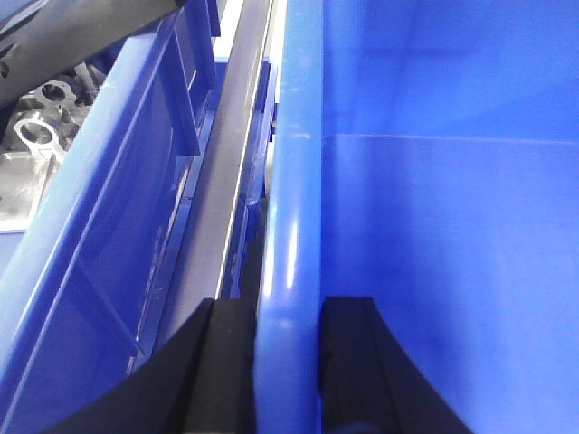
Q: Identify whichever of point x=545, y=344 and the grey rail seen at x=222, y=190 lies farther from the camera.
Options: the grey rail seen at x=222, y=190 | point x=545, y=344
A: the grey rail seen at x=222, y=190
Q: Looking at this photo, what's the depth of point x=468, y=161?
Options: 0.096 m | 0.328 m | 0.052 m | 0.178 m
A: 0.328 m
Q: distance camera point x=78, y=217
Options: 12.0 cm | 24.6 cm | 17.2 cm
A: 17.2 cm
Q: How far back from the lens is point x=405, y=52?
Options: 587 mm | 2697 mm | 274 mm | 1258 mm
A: 274 mm
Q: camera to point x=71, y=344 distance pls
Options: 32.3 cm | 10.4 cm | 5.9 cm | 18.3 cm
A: 18.3 cm
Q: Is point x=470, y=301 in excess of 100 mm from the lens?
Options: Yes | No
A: Yes
